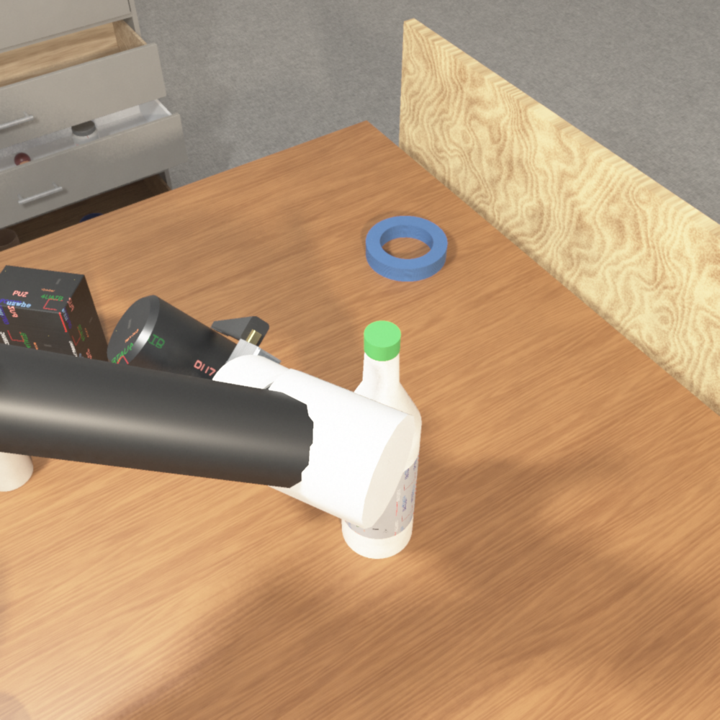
Prompt: Given point (498,201) and point (392,627), return the one closer to the camera.
Response: point (392,627)

Prompt: Need depth of point (286,173) from the camera.
Response: ~133.2 centimeters

Prompt: So how far away from us is point (342,471) in this picture?
Response: ~53.8 centimeters

Prompt: depth of point (8,464)
Response: ~90.3 centimeters

